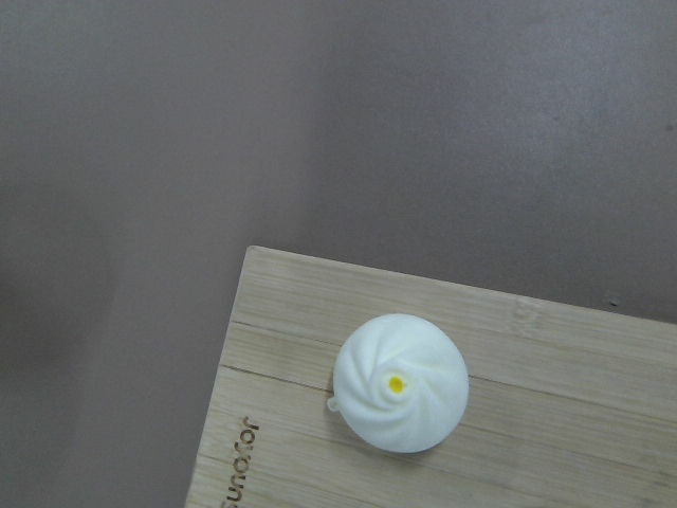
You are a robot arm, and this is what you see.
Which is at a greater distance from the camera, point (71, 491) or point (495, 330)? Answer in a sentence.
It would be point (71, 491).
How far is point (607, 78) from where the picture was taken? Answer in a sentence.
I'd estimate 10.2 inches.
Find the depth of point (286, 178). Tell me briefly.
Maybe 11.0 inches.
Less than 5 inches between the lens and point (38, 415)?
no
